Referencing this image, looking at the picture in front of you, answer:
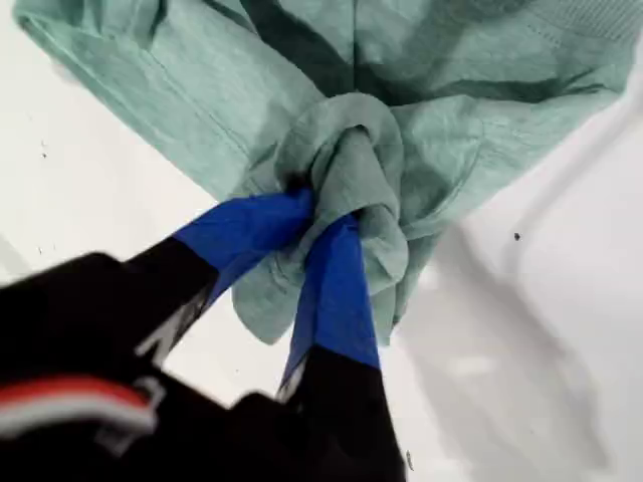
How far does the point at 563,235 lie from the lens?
0.196 meters

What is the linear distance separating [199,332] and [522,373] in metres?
0.187

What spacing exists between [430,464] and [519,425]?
60mm

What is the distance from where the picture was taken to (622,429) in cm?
21.3

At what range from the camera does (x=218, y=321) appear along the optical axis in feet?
0.978

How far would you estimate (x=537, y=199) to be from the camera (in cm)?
19.6

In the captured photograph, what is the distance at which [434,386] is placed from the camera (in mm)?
248

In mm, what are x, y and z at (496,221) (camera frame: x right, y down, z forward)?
(74, -8, 205)

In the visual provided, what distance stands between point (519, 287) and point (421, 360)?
0.209 ft

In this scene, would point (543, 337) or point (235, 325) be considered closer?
point (543, 337)

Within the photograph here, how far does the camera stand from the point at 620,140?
177mm

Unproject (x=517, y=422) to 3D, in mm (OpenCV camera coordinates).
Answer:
(94, 86, 235)

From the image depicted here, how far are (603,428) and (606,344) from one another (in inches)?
1.68

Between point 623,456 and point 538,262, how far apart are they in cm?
9.7

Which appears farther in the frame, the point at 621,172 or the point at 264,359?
the point at 264,359

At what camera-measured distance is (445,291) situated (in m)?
0.226

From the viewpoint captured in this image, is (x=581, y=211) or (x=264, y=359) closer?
(x=581, y=211)

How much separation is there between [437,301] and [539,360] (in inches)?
1.96

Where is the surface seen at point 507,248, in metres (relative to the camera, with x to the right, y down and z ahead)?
(0.079, 0.003, 0.207)

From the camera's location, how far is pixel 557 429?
0.228m

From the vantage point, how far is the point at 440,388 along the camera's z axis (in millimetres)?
247
